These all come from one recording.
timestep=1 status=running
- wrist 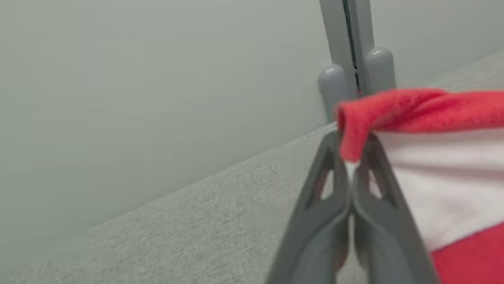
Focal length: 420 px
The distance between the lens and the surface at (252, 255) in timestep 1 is 20.7 cm.
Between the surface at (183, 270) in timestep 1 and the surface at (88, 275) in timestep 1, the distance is 5.5 cm.
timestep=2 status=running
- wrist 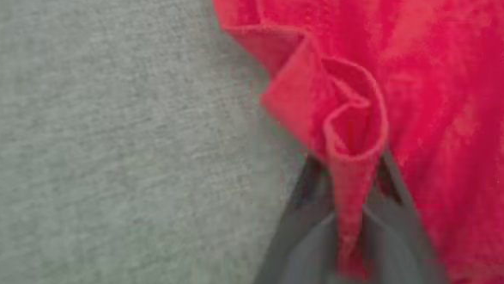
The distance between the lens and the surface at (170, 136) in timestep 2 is 9.4 cm.
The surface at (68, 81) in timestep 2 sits 10.3 cm from the camera.
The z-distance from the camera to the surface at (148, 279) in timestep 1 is 22.2 cm.
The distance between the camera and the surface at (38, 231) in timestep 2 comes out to 8.9 cm.
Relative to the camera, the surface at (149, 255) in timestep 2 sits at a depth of 8.4 cm.
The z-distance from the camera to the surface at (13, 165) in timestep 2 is 9.6 cm.
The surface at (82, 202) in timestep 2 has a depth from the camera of 9.0 cm.
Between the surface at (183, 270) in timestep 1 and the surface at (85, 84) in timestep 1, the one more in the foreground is the surface at (183, 270) in timestep 1.
